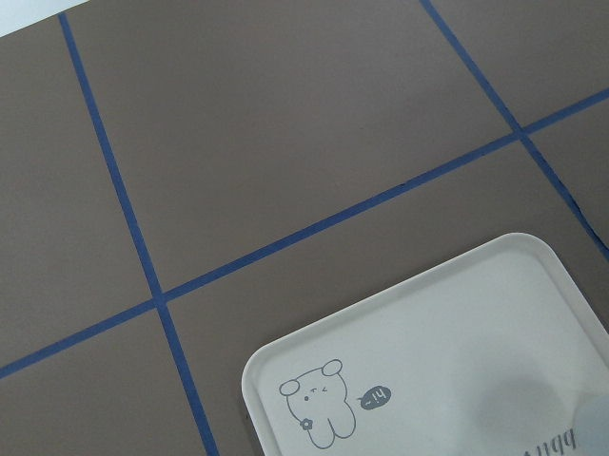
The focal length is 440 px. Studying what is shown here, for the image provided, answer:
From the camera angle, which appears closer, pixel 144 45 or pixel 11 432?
pixel 11 432

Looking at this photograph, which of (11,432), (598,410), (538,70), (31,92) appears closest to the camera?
(598,410)

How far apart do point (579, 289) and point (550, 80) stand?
224mm

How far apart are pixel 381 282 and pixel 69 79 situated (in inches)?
16.63

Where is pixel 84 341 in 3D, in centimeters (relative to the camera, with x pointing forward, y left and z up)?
(41.8, 20.9, -10.5)

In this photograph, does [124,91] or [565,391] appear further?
[124,91]

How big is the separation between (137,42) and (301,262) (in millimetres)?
333

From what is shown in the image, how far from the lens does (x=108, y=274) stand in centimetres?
43.7

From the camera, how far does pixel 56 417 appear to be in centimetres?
39.9

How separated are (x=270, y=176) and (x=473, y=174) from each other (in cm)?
20.4

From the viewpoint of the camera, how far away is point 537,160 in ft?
1.45

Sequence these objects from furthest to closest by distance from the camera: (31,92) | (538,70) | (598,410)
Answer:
(31,92)
(538,70)
(598,410)

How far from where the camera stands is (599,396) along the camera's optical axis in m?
0.37

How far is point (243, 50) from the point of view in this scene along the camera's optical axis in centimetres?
50.8

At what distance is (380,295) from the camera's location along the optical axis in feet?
1.34

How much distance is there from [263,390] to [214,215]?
17.6cm

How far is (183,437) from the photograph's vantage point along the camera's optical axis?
0.39m

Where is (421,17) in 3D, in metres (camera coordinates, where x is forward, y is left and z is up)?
(0.505, -0.132, 0.244)

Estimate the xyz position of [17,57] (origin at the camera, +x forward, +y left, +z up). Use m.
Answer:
(0.528, 0.345, 0.208)

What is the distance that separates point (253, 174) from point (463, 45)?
27.5 cm

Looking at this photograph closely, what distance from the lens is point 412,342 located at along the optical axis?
0.40m

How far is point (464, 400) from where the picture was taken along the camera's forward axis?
379mm

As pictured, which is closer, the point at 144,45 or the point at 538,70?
the point at 538,70
